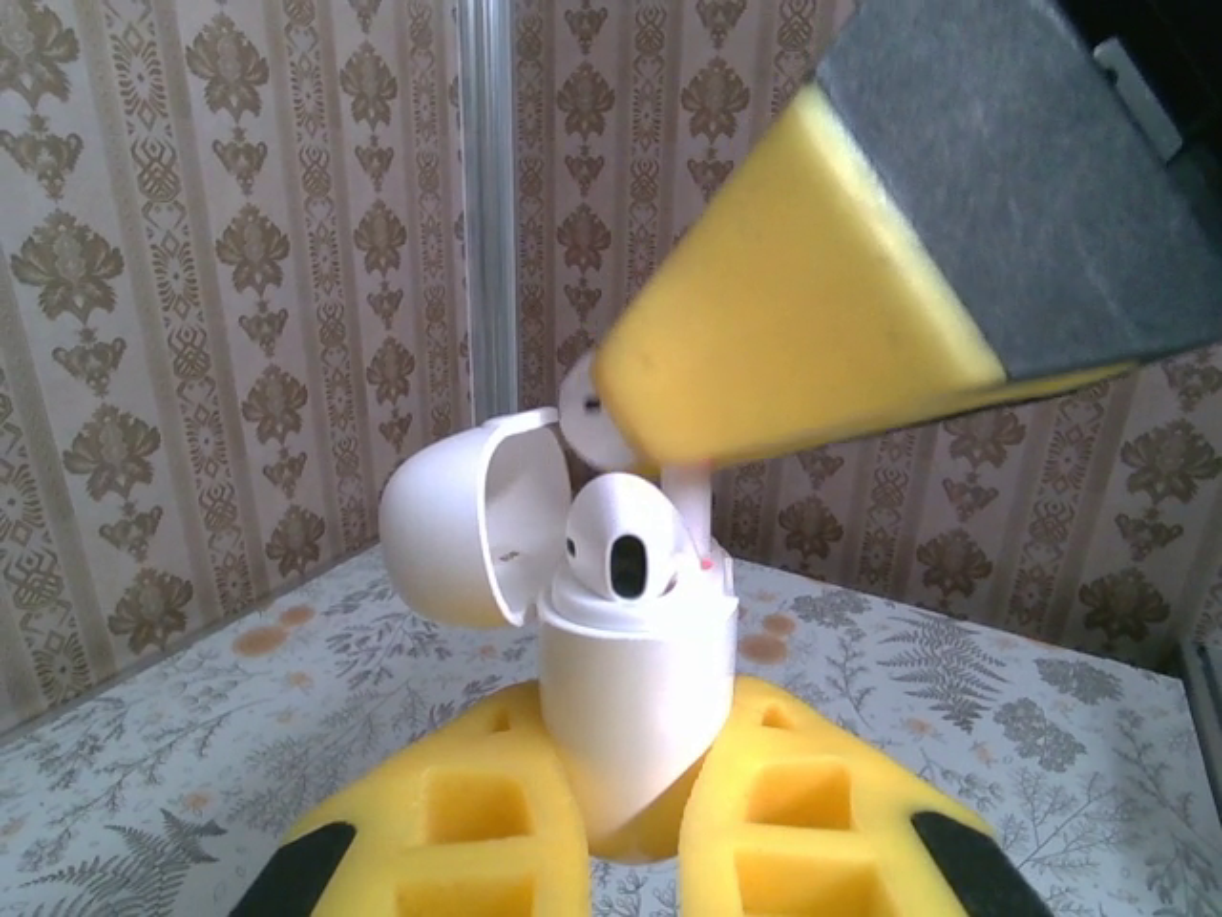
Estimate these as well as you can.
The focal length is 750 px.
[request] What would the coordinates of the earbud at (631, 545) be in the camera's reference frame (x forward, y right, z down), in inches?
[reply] 2.8, 0.1, 0.3
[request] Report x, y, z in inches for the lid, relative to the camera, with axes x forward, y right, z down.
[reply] 2.7, -0.5, 0.2
